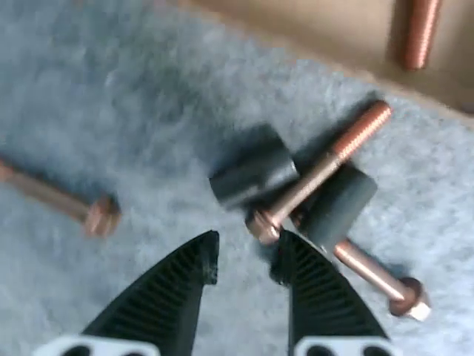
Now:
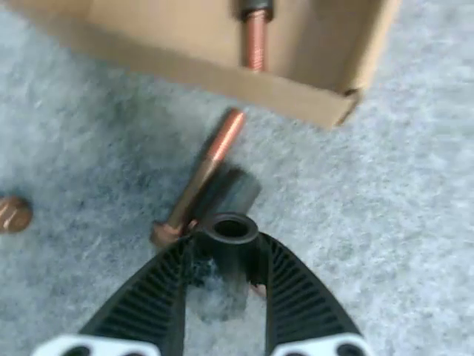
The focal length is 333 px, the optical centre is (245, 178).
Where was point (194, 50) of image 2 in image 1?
[328, 11]
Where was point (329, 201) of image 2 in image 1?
[462, 207]
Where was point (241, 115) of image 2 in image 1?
[386, 112]
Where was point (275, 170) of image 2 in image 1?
[409, 172]
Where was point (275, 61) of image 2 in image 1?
[437, 34]
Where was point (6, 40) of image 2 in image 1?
out of view
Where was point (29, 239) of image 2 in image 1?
[121, 234]
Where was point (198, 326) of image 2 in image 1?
hidden
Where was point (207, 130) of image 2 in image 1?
[332, 122]
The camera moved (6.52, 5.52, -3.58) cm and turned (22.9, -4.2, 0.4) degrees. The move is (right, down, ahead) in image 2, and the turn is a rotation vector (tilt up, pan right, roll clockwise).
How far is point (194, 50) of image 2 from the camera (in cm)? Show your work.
Match in image 1: (328, 11)
Lens distortion: small
Corrected for the turn = (328, 11) rotated by (-22.9, 4.2, -0.4) degrees = (344, 154)
Disparity in x = 344 − 194 = 150 px
Pixels from centre = 344 − 245 = 99 px
Depth = (focal length × move right − pixels from centre × move ahead) / disparity = (333 × 6.52 − 99 × (-3.58)) / 150 = (2171.16 − (-354.42)) / 150 = 2525.58 / 150 = 16.8 cm
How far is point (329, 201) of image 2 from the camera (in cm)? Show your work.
Match in image 1: (462, 207)
Lens distortion: small
Corrected for the turn = (462, 207) rotated by (-22.9, 4.2, -0.4) degrees = (531, 359)
Disparity in x = 531 − 329 = 202 px
Pixels from centre = 531 − 245 = 286 px
Depth = (focal length × move right − pixels from centre × move ahead) / disparity = (333 × 6.52 − 286 × (-3.58)) / 202 = (2171.16 − (-1023.88)) / 202 = 3195.04 / 202 = 15.8 cm
